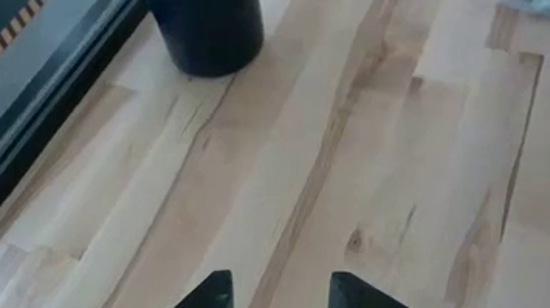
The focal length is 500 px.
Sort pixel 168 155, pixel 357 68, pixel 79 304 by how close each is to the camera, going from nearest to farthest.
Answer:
pixel 79 304
pixel 168 155
pixel 357 68

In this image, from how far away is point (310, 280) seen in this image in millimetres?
316

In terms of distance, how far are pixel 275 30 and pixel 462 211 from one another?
0.237 m

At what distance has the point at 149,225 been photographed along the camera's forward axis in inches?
14.15

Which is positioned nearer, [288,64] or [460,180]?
[460,180]

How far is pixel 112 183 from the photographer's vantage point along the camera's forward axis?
0.388 meters

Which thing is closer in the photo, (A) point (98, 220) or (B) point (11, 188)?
(A) point (98, 220)

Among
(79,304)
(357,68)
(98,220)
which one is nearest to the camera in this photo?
(79,304)

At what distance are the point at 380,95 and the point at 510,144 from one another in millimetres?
100

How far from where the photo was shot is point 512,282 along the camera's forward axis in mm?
299

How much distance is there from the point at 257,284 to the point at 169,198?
0.099 metres

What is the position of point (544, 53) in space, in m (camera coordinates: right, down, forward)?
(0.204, -0.075, 0.405)

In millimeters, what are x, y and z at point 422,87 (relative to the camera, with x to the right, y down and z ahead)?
(112, -50, 402)

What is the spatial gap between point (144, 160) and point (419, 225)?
0.213m

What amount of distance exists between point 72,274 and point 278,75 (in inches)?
9.08

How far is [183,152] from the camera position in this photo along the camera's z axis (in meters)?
0.397

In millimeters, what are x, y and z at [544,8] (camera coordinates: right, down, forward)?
(214, -115, 430)

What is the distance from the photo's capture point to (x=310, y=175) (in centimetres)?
36.6

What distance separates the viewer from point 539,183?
1.105 feet

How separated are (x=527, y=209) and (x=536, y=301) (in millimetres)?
61

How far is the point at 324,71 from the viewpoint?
16.89 inches

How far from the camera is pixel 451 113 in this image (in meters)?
0.383

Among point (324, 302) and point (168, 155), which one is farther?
point (168, 155)
